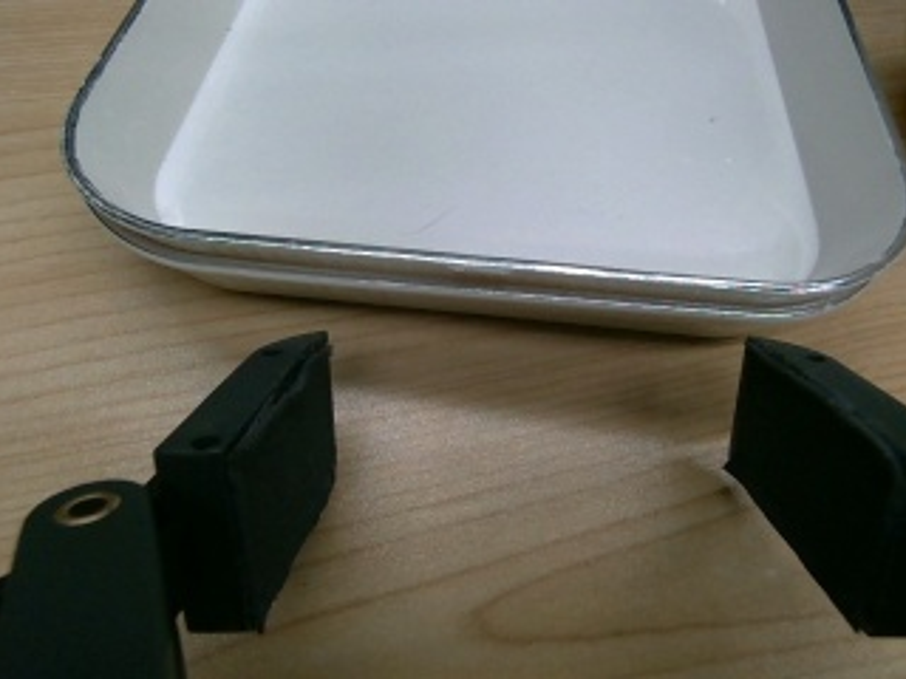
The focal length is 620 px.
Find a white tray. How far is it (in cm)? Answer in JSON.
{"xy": [587, 162], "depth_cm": 13.6}
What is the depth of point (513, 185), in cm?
13.2
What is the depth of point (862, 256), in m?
0.108
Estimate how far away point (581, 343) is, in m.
0.120
